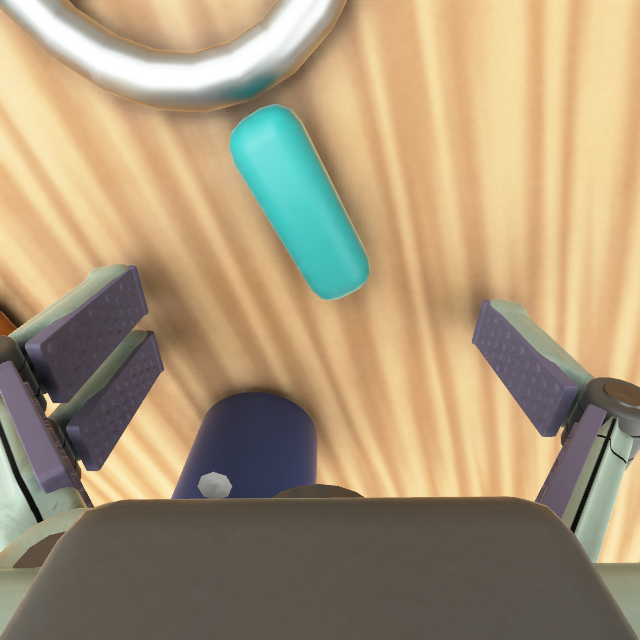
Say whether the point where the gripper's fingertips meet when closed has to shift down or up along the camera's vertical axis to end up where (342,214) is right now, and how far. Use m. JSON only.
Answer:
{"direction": "up", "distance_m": 0.031}

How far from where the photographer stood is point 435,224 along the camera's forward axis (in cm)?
12.6

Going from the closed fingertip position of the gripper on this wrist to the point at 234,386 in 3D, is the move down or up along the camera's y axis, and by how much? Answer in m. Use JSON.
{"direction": "down", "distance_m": 0.030}

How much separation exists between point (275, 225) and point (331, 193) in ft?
0.06

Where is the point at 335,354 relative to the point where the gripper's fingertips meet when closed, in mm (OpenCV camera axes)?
(8, 15, 21)

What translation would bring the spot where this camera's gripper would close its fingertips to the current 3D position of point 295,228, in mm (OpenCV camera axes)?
(-5, -27, -29)

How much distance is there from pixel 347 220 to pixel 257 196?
0.090ft

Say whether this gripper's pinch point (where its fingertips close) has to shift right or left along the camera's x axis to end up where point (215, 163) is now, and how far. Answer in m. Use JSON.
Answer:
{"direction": "left", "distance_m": 0.032}

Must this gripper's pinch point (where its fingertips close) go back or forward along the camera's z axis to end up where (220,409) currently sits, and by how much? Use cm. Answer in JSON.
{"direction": "forward", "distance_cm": 2.2}

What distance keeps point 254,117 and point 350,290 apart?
0.183 feet

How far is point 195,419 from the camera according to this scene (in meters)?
0.17

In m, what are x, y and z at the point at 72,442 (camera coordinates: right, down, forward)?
(-0.066, 0.033, 0.096)

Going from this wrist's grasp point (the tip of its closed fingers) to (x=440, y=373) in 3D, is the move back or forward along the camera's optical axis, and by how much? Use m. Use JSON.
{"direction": "forward", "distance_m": 0.027}

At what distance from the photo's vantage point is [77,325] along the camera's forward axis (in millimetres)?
91

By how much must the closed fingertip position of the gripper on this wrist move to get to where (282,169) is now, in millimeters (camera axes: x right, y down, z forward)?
(-8, -40, -37)

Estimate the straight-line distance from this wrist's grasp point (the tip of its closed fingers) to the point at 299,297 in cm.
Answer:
1.3

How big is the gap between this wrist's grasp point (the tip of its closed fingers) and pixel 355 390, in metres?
0.05

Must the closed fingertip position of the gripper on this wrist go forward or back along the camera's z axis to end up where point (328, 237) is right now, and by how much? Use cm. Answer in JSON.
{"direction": "back", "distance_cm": 2.8}

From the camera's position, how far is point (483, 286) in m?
0.14

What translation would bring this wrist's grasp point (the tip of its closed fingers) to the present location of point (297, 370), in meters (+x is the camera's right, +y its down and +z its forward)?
(-0.008, 0.022, 0.025)
